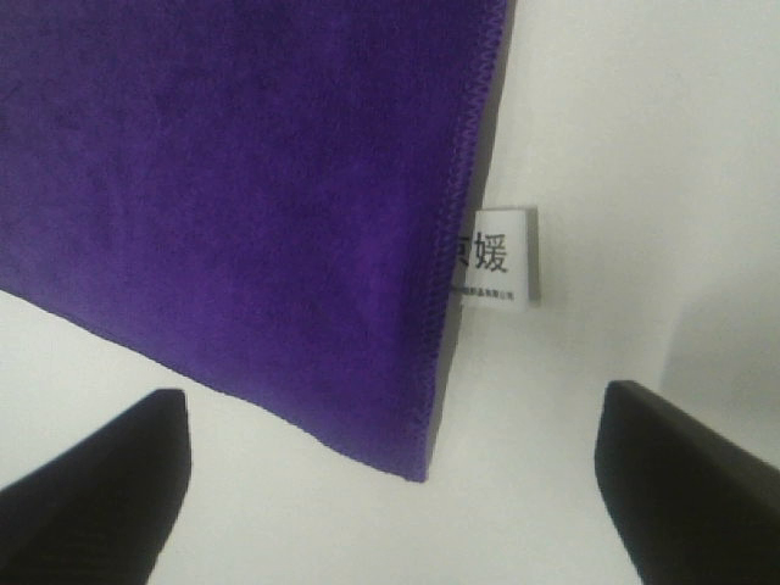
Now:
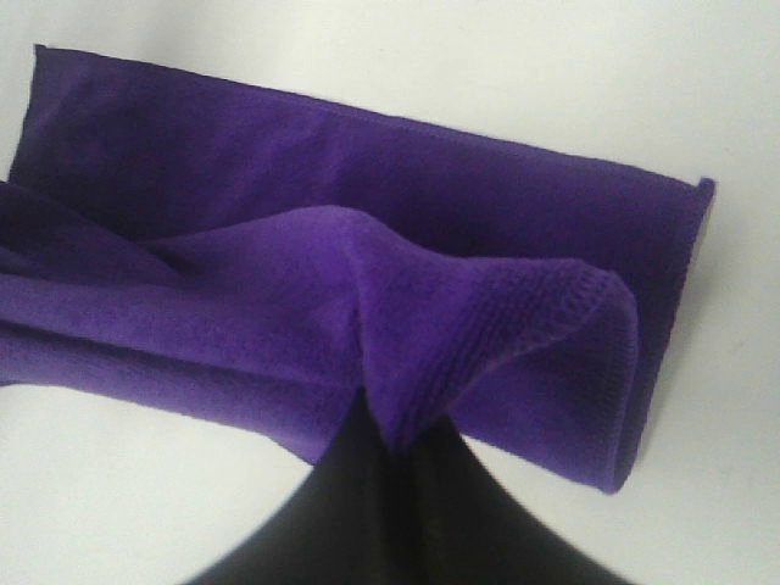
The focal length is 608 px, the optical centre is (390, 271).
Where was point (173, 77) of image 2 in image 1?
out of view
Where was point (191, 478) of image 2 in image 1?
out of view
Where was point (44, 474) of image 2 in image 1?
out of view
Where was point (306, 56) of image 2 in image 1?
out of view
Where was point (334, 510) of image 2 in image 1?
on the gripper
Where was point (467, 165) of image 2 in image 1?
out of view
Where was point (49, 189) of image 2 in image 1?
out of view
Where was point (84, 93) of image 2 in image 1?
out of view
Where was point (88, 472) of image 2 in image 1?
out of view
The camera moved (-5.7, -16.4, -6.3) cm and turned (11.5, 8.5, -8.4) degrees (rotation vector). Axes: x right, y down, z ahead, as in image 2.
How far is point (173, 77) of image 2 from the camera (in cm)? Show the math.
Match in image 1: out of view, so can't triangulate
Depth by eye ≈ 27.5 cm
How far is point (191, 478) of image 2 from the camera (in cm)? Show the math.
Match in image 1: out of view, so can't triangulate
Depth by eye ≈ 26.1 cm
